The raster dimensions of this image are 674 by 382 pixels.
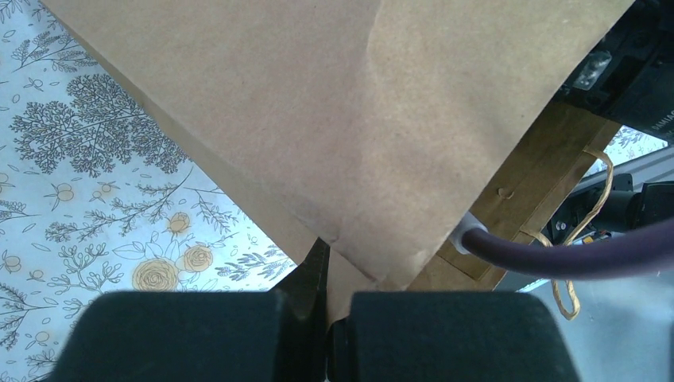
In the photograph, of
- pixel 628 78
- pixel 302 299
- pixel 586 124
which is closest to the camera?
pixel 302 299

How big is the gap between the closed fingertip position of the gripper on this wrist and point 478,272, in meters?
0.091

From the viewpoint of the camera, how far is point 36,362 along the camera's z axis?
11.51 inches

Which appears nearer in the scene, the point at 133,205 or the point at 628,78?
the point at 628,78

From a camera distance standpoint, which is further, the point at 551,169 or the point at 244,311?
the point at 551,169

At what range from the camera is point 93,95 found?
0.955 ft

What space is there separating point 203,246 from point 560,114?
31.5 centimetres

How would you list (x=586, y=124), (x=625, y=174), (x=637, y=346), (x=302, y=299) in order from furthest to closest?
(x=637, y=346) > (x=625, y=174) > (x=586, y=124) > (x=302, y=299)

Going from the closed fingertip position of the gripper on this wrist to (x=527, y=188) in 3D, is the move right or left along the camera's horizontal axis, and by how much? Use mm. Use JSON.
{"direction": "right", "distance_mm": 117}

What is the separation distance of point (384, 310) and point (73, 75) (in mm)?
357

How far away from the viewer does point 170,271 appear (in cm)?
32.6

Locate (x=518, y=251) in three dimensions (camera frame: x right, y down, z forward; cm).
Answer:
(4.4, 1.4, 8.2)

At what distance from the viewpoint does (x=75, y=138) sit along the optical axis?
0.289 m

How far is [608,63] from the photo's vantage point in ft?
0.464

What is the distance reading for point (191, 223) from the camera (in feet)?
1.079

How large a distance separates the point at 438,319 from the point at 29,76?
37.1 centimetres

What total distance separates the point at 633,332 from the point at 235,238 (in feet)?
2.404

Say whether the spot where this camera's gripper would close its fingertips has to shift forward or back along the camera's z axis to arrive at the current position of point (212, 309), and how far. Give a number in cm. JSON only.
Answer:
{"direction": "back", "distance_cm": 11.6}

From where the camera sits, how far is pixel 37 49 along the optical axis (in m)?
0.275

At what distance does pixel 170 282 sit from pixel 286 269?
4.48 inches

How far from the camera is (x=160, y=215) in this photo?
31.9 cm

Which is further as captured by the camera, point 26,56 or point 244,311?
point 26,56

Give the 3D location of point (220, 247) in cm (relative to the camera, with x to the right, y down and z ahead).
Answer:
(-11.8, 5.2, 34.1)

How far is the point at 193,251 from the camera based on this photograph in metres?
0.332

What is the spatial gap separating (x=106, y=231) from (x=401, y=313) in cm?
34.5

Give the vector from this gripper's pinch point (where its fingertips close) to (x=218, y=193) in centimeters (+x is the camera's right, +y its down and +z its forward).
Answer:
(-11.7, -2.0, 18.7)

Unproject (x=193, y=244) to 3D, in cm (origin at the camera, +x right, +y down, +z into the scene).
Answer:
(-14.1, 4.9, 33.1)
